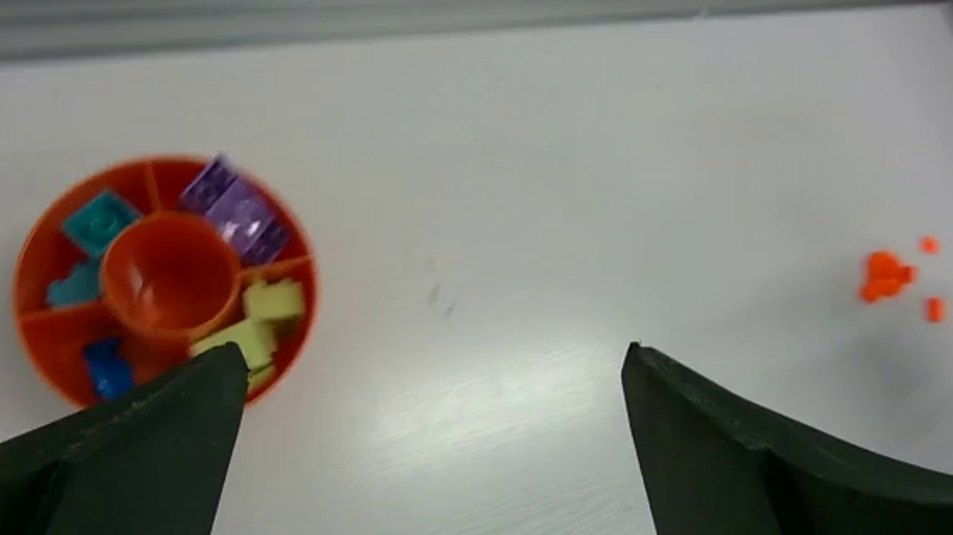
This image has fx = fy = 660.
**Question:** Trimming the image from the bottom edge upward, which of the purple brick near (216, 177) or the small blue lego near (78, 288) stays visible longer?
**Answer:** the purple brick

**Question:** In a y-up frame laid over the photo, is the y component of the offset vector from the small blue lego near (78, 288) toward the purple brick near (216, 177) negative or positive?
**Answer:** positive

